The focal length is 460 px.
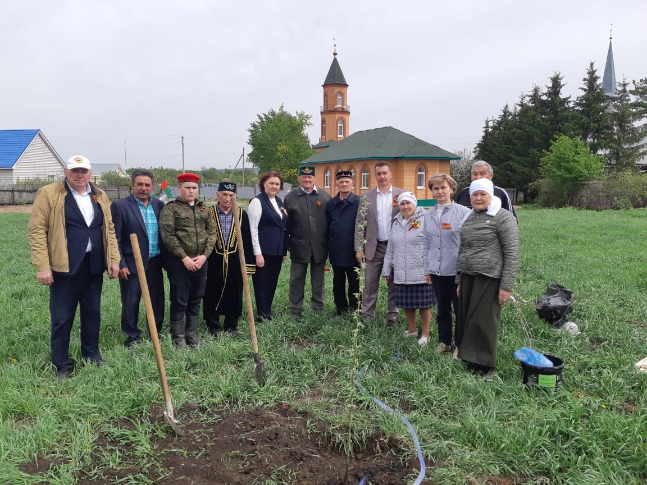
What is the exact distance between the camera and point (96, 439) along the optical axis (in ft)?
10.6

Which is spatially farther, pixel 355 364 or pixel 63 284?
pixel 63 284

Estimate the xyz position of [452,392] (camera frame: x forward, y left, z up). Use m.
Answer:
(3.79, -1.07, -1.24)

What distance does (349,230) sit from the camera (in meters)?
5.84

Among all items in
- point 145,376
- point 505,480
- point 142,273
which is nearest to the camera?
point 505,480

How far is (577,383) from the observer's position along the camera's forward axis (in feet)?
13.1

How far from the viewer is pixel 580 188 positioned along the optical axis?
102 feet

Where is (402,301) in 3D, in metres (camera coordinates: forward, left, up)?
(5.18, -0.89, -0.67)

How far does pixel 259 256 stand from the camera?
571 centimetres

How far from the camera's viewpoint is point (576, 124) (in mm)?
37031

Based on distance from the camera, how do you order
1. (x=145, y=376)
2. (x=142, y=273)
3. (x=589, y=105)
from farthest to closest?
(x=589, y=105), (x=145, y=376), (x=142, y=273)

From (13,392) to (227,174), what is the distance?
6210cm

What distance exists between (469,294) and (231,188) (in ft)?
9.63

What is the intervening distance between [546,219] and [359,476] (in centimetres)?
2017

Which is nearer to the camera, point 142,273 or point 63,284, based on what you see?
point 142,273

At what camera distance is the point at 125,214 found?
4.86 m

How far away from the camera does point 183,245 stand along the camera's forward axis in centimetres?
498

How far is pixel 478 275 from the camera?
167 inches

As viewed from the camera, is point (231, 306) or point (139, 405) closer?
point (139, 405)

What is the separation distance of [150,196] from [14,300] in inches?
136

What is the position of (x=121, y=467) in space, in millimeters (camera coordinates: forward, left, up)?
(2943, 1294, -1441)

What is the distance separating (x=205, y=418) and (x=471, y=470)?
195cm

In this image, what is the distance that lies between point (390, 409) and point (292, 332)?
6.68ft
